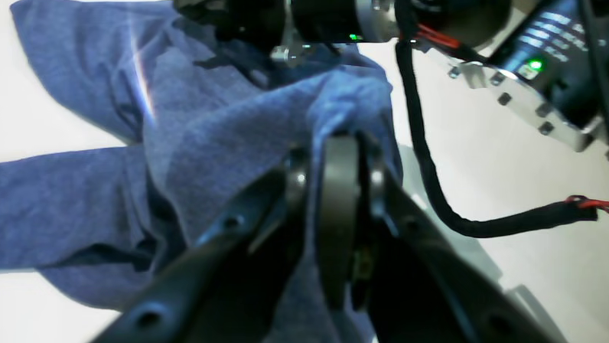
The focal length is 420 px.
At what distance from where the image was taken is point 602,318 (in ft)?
1.049

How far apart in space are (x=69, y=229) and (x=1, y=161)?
0.059 metres

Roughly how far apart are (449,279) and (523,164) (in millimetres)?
393

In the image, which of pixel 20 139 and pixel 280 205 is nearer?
pixel 280 205

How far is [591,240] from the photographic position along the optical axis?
1.209 feet

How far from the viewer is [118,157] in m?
0.276

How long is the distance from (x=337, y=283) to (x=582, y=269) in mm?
346

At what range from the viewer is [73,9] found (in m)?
0.365

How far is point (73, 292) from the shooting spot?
242mm

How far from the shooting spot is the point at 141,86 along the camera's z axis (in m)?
0.315

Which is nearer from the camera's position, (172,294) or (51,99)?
(172,294)

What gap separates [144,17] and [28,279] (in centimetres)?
22.6

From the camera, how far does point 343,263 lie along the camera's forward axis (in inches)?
3.79

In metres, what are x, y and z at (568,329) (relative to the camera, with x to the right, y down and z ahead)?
(0.207, 0.124, 0.306)

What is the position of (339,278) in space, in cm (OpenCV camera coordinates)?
(0.8, 2.6, 9.8)

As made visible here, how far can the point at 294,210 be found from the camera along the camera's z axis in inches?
3.69

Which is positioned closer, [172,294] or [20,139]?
[172,294]

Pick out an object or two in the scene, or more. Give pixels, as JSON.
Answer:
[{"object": "black cable", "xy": [449, 210]}]
